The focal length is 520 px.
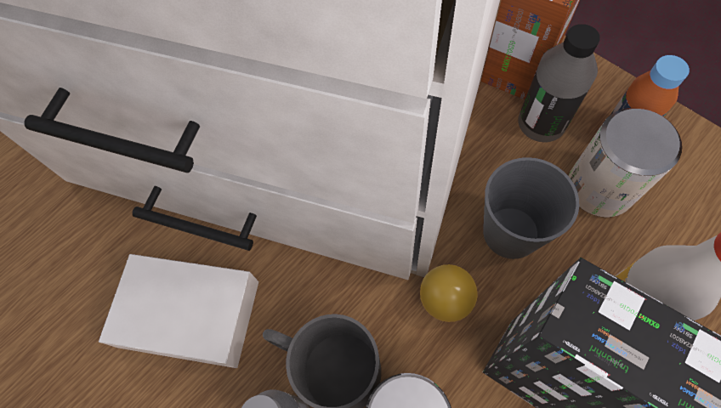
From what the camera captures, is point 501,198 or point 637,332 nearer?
point 637,332

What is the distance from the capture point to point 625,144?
486 millimetres

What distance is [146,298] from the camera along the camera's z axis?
20.66 inches

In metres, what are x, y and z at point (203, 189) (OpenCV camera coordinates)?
(-0.146, -0.013, 0.483)

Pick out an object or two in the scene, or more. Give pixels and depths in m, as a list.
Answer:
- bottle [560,85]: 0.522 m
- can [625,161]: 0.480 m
- box [181,310]: 0.518 m
- cup [527,206]: 0.567 m

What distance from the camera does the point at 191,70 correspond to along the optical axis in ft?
0.956

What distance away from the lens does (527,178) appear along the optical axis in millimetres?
529

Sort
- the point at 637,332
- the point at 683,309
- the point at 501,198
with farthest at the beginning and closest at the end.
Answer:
the point at 501,198
the point at 683,309
the point at 637,332

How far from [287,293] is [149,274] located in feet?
0.470

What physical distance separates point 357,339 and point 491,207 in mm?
199

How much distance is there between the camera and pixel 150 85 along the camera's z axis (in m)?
0.324

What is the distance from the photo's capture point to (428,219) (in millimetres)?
411

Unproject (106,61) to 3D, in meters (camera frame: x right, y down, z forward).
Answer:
(-0.153, -0.086, 0.313)

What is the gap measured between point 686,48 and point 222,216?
1847 millimetres

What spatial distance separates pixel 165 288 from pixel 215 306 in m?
0.057

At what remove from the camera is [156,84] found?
0.321 m

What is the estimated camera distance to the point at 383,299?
0.552 m
